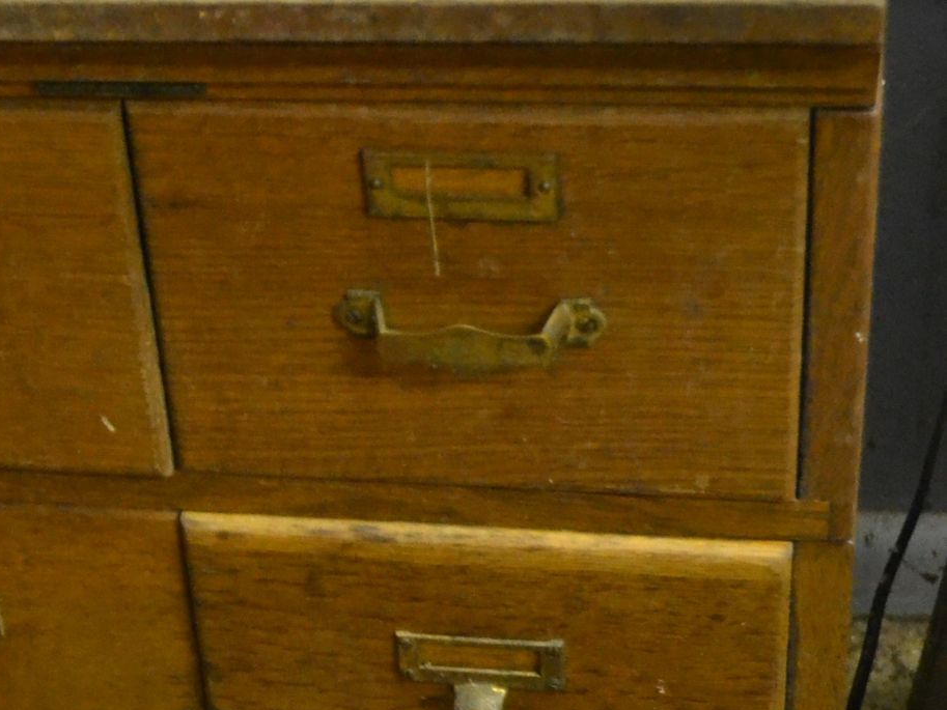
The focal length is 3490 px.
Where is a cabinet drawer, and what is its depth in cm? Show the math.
Position in the image: (481, 294)
Opposite edges: (152, 271), (798, 312)
Size in the image = √((798 − 152)² + (312 − 271)²) = 647 px
Physical size ≈ 24.8 cm
Distance = focal length × physical size / size in the image = 3490 × 24.8 / 647 = 133.8 cm
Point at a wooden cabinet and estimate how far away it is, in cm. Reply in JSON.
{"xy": [228, 340], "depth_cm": 138.1}
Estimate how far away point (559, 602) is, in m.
1.417
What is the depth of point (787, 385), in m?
1.329
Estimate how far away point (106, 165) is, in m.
1.348
